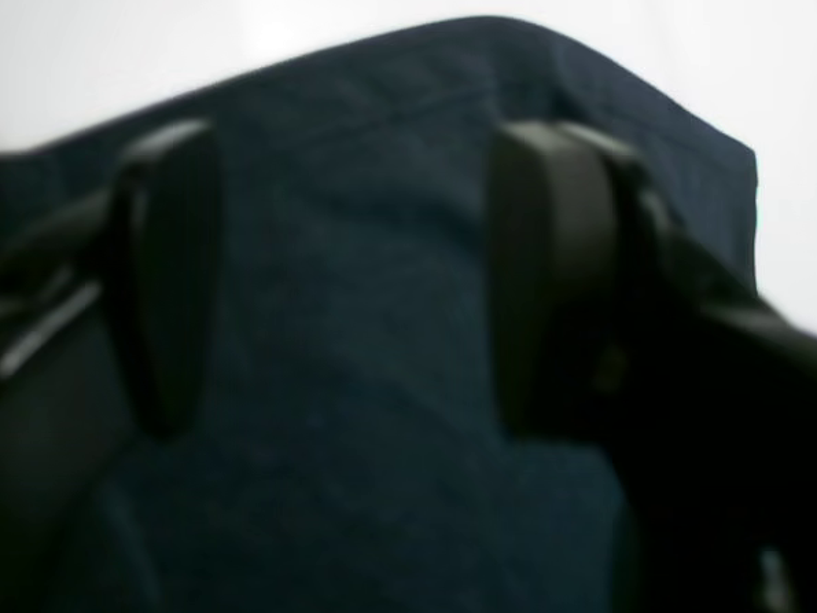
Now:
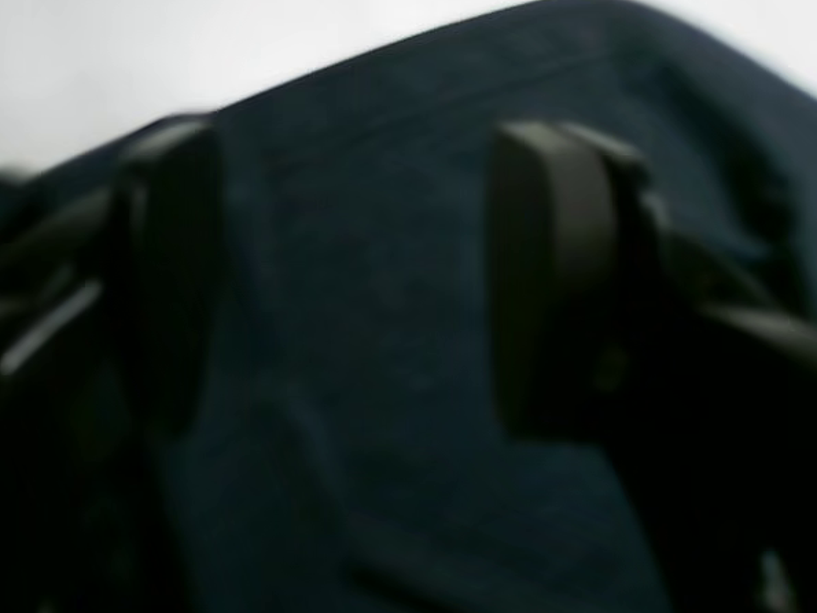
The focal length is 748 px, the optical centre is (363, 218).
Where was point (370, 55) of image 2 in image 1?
[226, 85]
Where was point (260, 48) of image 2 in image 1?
[91, 76]
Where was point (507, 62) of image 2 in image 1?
[386, 94]
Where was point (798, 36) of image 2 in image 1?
[695, 69]
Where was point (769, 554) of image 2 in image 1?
on the gripper
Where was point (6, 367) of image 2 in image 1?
on the gripper
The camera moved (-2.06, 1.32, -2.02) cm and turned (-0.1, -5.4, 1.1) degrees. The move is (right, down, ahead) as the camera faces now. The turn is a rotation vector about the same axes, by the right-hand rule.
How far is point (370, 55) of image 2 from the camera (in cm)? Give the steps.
Match in image 1: (226, 85)
Lens distortion: small
Corrected for the turn = (226, 85) rotated by (0.1, 5.4, -1.1) degrees = (295, 87)
Disparity in x = 295 - 370 = -75 px
Pixels from centre = 295 - 363 = -68 px
Depth = (focal length * move right - pixels from centre * move ahead) / disparity = (748 * (-2.06) - (-68) * (-2.02)) / (-75) = (-1540.88 - 137.36) / (-75) = -1678.24 / (-75) = 22.4 cm
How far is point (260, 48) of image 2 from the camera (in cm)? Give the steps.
Match in image 1: (91, 76)
Lens distortion: small
Corrected for the turn = (91, 76) rotated by (0.1, 5.4, -1.1) degrees = (166, 83)
Disparity in x = 166 - 260 = -94 px
Pixels from centre = 166 - 363 = -197 px
Depth = (focal length * move right - pixels from centre * move ahead) / disparity = (748 * (-2.06) - (-197) * (-2.02)) / (-94) = (-1540.88 - 397.94) / (-94) = -1938.82 / (-94) = 20.6 cm
